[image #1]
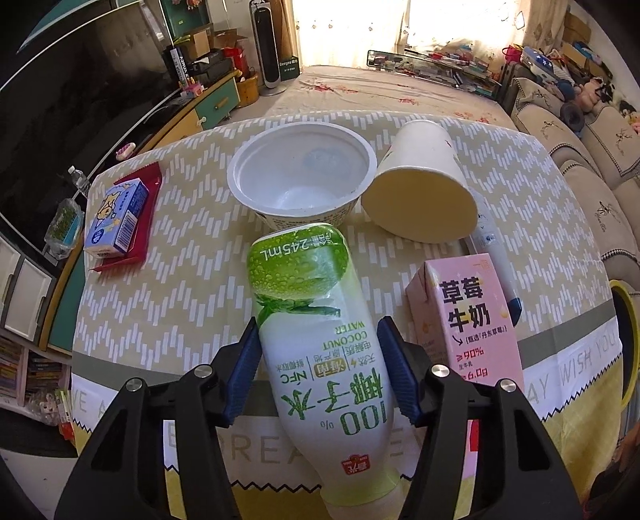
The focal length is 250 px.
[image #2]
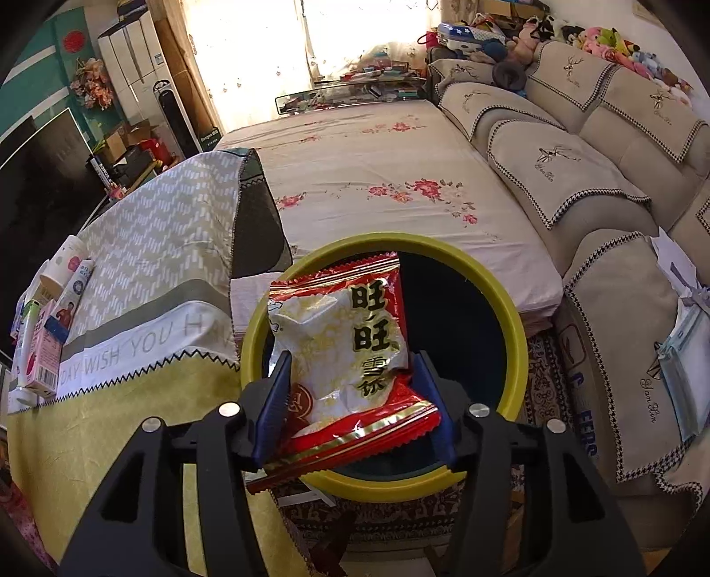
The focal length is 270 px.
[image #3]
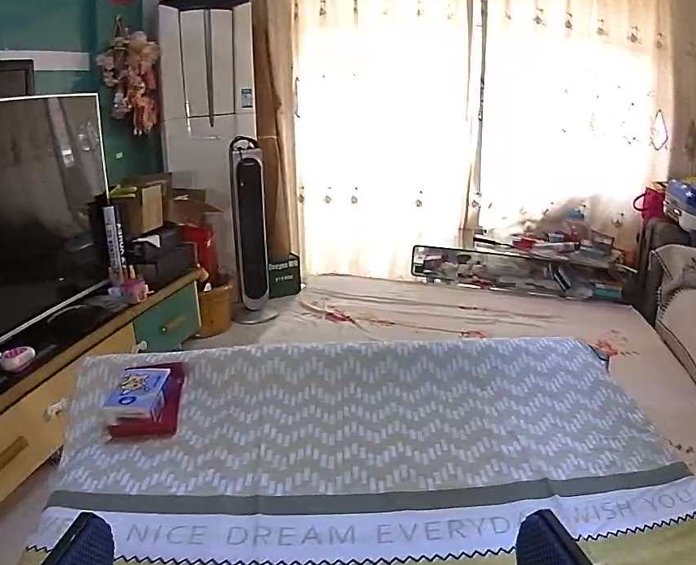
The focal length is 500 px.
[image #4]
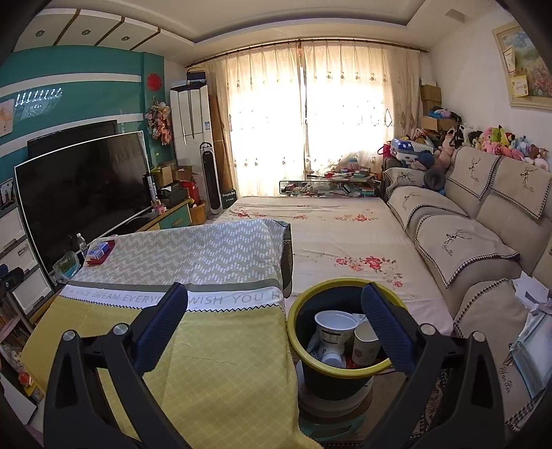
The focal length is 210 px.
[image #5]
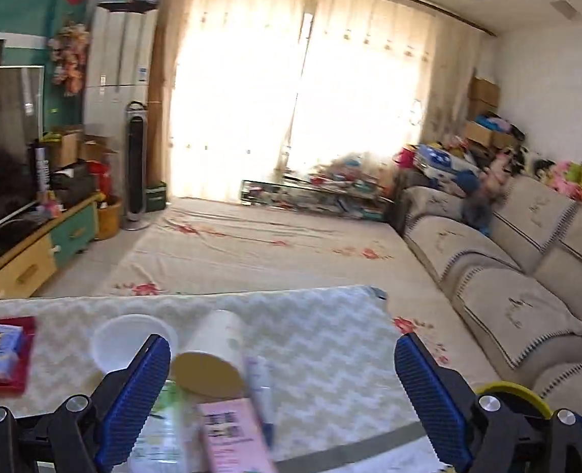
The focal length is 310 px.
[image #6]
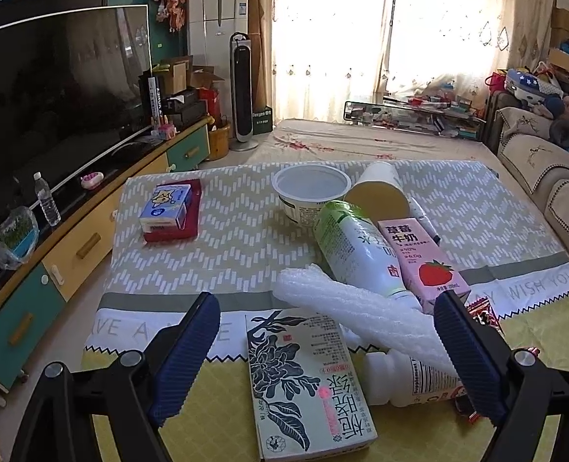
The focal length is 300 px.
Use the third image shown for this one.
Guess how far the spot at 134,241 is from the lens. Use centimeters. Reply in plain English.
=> Close to 201.7 centimetres.
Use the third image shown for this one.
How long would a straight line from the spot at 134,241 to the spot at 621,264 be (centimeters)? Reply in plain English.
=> About 250.1 centimetres.
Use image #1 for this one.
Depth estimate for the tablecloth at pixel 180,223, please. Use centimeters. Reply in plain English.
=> Roughly 19.2 centimetres.
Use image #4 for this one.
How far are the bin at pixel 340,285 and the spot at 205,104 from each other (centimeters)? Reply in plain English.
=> ~275.2 centimetres
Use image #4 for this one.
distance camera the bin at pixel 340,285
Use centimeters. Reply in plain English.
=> It's roughly 43.4 centimetres from the lens.
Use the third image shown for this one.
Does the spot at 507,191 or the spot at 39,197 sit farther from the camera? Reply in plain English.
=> That's the spot at 507,191.
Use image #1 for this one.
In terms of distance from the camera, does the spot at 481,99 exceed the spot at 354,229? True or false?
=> True
